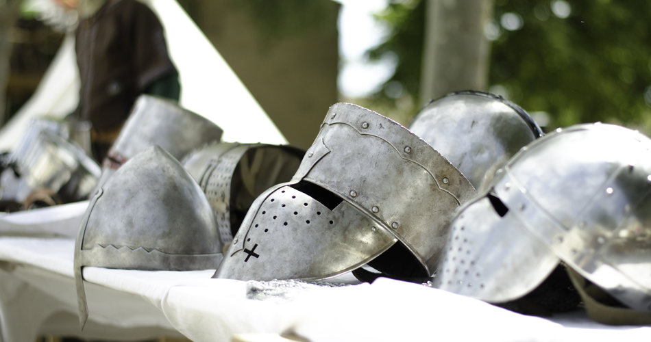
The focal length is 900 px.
Operator: How far from the camera would you say the polished steel helmet @ (351,206) is (millimeters)? Answer in a sentence.
Robot: The polished steel helmet @ (351,206) sits about 1115 mm away.
Operator: Estimate the true distance between the polished steel helmet @ (351,206) and the point at (617,191). Give it in millimeters. Tell me briefly.
Robot: About 333 mm, straight-line.
Operator: Depth to the point at (617,191), please. Give it in millimeters. Tell me briefly.
Robot: Maybe 909 mm.
Operator: Estimate the camera's range to the point at (599,248). Give it in millimeters. Tell me briefly.
Robot: Depth: 904 mm.
Operator: Need depth of the point at (560,210) from the camera. Give it in millimeters. Answer in a sentence.
Robot: It's about 917 mm away.
Operator: Give the depth of the point at (617,148) relative to the camera. Give it in millimeters. Tell me briefly.
Robot: Approximately 933 mm.
Operator: In the actual world, the point at (560,210) is how far from the point at (617,148) (millimeters)? Tell me briefly.
Robot: Approximately 90 mm.
